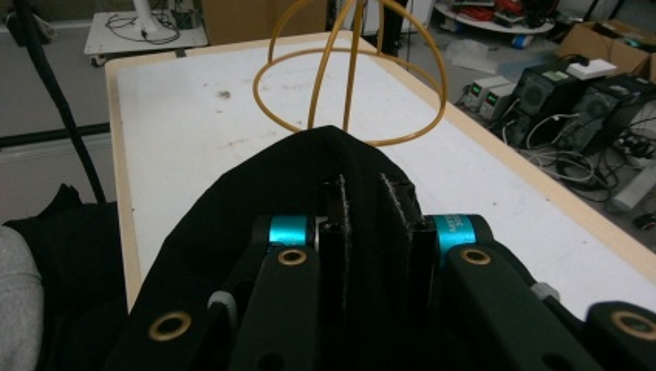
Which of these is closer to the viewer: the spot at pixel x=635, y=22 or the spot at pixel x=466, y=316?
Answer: the spot at pixel x=466, y=316
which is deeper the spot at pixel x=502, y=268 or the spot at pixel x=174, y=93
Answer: the spot at pixel x=174, y=93
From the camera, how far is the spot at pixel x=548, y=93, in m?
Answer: 1.431 metres
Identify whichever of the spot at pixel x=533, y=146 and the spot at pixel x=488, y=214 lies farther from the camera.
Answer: the spot at pixel x=533, y=146
